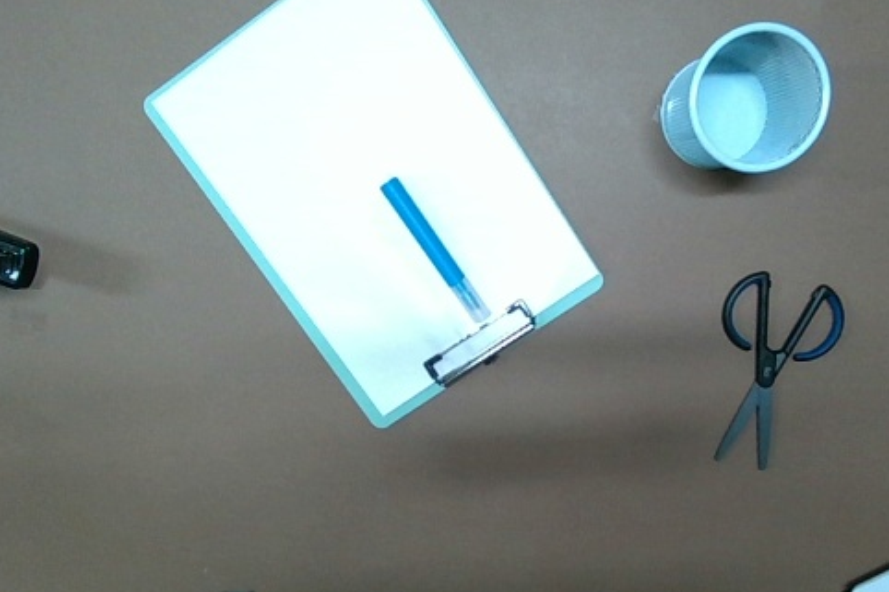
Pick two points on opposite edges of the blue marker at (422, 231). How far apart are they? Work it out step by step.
Actual size ~ 12.8 cm
Endpoints: (387, 181), (483, 319)
Apparent size = sqrt((483 - 387)**2 + (319 - 181)**2) = 168 px
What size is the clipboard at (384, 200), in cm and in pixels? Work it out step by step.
Actual size ~ 30.9 cm
Endpoints: (260, 15), (491, 360)
Apparent size = sqrt((491 - 260)**2 + (360 - 15)**2) = 415 px
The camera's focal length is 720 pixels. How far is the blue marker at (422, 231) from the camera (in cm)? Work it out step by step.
Depth = focal length * actual size / apparent size = 720 * 12.8 / 168 = 54.9 cm
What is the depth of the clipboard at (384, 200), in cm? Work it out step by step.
Depth = focal length * actual size / apparent size = 720 * 30.9 / 415 = 53.6 cm
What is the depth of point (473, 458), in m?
0.595
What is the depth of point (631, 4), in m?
0.526
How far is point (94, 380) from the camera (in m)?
0.578
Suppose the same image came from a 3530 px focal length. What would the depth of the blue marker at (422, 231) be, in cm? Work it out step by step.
Depth = focal length * actual size / apparent size = 3530 * 12.8 / 168 = 269.0 cm
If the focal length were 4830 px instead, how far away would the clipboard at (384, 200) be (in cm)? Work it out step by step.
Depth = focal length * actual size / apparent size = 4830 * 30.9 / 415 = 359.6 cm
